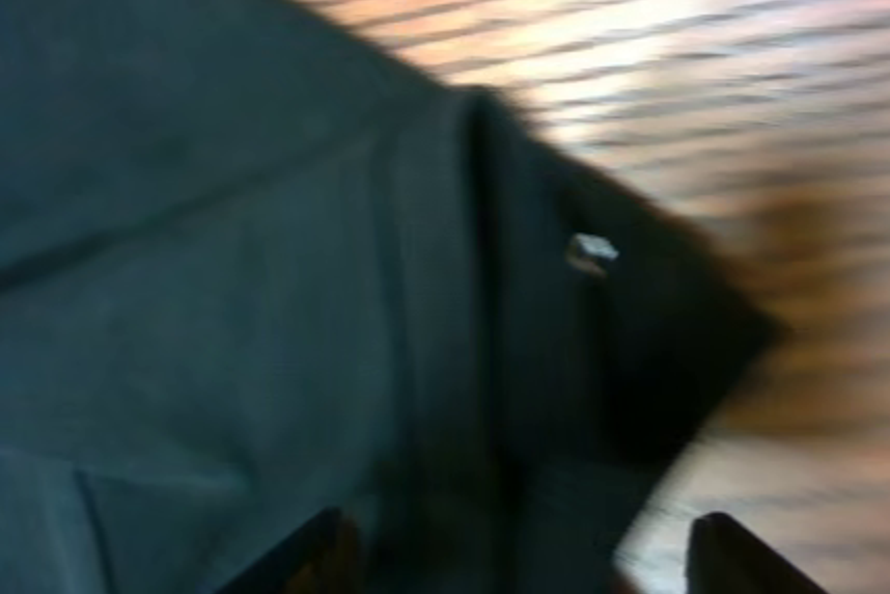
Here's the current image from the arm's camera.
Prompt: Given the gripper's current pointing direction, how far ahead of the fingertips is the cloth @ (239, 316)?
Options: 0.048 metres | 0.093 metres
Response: 0.048 metres

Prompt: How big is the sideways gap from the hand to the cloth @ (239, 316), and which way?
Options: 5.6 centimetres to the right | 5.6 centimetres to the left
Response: 5.6 centimetres to the left

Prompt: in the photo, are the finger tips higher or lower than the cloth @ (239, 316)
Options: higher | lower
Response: lower

